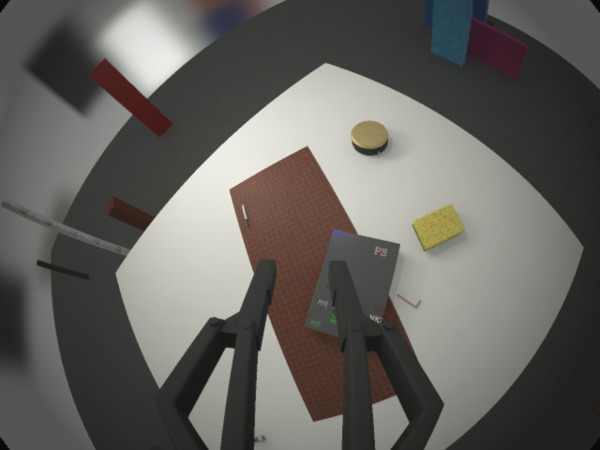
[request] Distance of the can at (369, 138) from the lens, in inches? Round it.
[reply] About 18 in from the camera.
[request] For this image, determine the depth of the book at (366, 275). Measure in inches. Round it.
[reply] 15 in or so.
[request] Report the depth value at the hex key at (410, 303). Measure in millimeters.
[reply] It's 359 mm away.
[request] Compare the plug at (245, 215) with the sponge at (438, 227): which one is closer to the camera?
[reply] That's the sponge.
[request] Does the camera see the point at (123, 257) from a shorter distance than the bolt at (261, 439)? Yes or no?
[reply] No.
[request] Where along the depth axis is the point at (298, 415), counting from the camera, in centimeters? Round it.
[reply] Roughly 34 cm.
